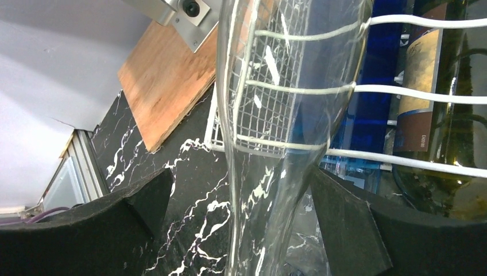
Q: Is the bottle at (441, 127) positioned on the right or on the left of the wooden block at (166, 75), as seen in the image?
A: Right
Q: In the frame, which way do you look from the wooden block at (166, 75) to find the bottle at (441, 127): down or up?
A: Down
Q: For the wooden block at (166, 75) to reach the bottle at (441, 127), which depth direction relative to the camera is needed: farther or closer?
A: Closer
